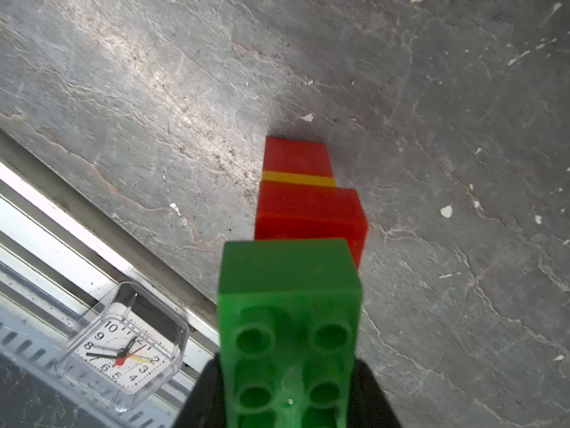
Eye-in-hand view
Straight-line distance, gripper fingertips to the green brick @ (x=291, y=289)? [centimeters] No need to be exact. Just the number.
3
